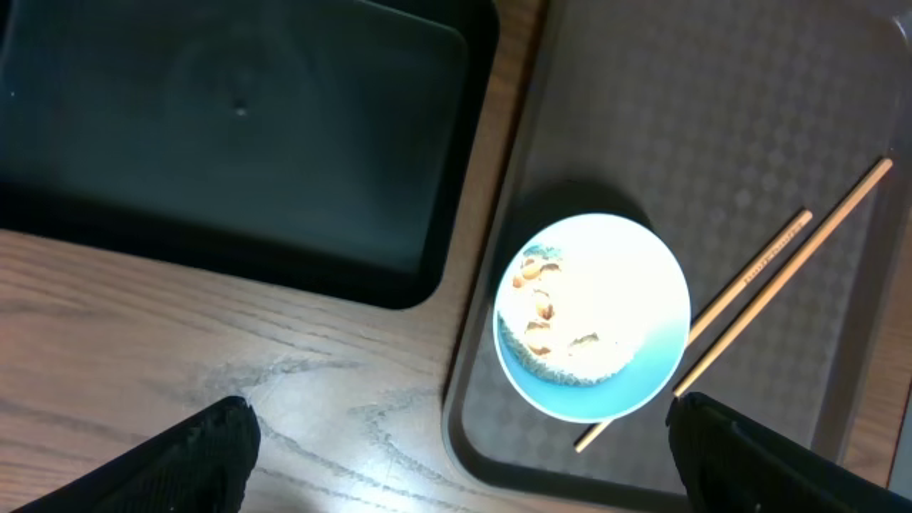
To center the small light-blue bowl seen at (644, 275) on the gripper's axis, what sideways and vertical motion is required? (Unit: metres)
Right: 0.116 metres / down: 0.065 metres

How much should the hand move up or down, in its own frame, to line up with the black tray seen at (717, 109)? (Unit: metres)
Up: 0.024 metres

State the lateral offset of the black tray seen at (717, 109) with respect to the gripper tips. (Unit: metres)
Right: 0.181 metres

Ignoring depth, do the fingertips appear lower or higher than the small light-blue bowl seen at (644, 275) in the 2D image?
Lower

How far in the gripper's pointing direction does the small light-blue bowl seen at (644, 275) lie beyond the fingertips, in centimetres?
18.4 centimetres

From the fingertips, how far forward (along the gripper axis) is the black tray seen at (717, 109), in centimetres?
26.5 centimetres

